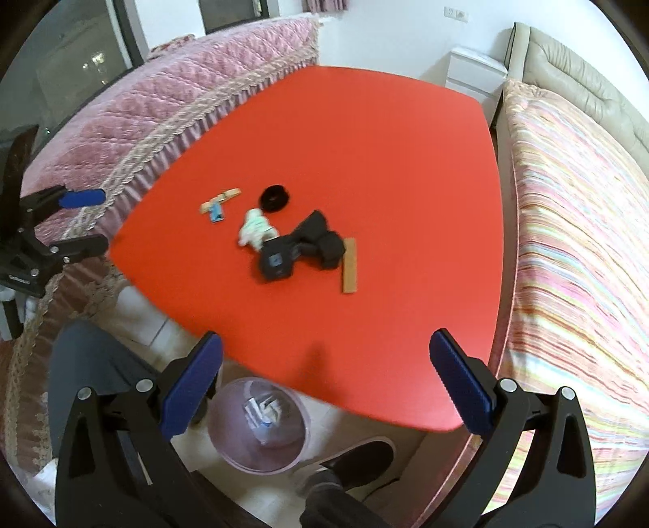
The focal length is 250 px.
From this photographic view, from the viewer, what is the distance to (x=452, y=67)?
3.205 feet

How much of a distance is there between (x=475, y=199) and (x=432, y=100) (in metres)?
0.328

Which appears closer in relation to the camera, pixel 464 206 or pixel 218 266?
pixel 218 266

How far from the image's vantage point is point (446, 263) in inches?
9.62

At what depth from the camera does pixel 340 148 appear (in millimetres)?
347

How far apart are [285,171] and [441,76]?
5.986ft

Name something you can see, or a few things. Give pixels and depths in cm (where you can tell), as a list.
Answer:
- wooden stick [350,265]: 24.6 cm
- striped bed [576,228]
- black ring [275,198]
- crumpled white-green wad [254,228]: 24.6 cm
- red table [385,134]: 36.2 cm
- pink trash bin [260,425]: 54.2 cm

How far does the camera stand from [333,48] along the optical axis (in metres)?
1.513

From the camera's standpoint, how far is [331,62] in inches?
64.75

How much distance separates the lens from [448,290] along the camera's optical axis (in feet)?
0.753

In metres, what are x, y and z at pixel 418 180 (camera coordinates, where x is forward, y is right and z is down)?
(0.306, 0.127, -0.111)

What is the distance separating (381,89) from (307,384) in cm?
59.1

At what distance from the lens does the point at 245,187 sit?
31.8 cm

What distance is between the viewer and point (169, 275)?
10.13 inches

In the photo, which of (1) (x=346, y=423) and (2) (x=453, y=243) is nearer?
(2) (x=453, y=243)

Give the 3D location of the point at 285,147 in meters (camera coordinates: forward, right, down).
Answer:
(0.357, -0.059, -0.180)

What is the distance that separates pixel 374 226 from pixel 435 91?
0.490 metres

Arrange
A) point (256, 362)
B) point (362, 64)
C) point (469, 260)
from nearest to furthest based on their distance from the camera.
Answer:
point (256, 362)
point (469, 260)
point (362, 64)
